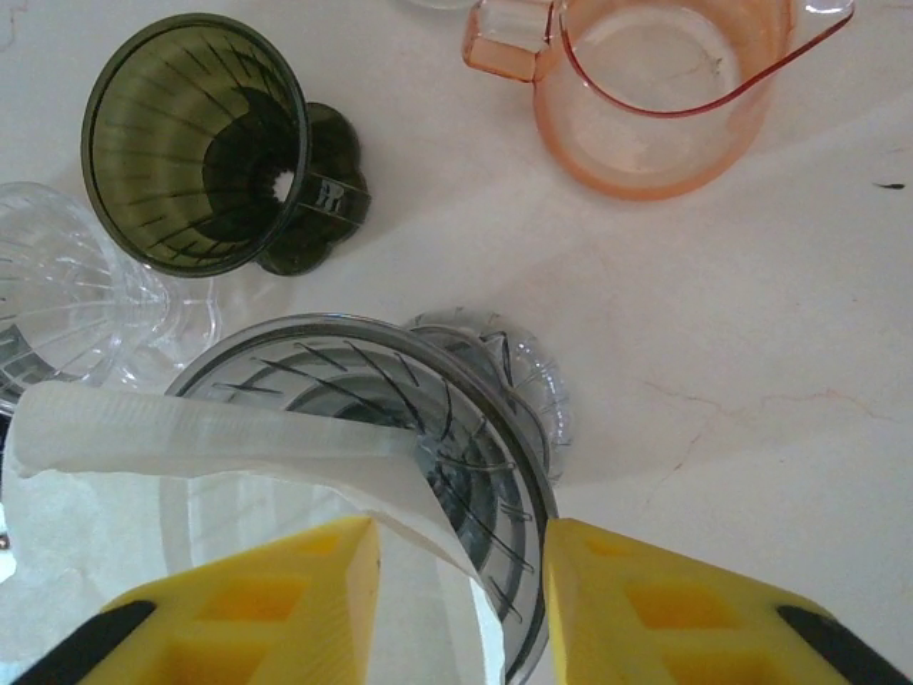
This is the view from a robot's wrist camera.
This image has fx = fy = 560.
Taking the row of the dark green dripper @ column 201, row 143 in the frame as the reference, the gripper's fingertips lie below it.
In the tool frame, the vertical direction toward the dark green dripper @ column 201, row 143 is up.
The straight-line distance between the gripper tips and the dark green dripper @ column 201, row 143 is 10.1 inches.
